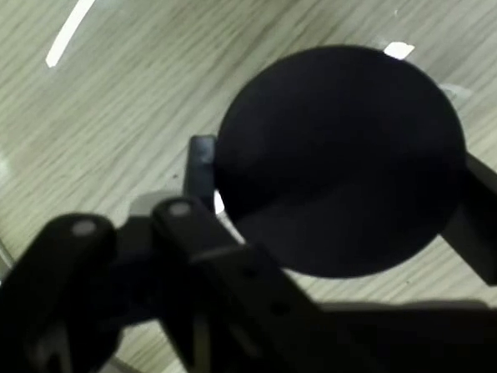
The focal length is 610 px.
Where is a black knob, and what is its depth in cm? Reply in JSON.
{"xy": [341, 160], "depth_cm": 14.1}
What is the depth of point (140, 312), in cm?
12.0
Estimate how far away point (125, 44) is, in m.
0.21
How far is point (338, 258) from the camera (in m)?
0.14
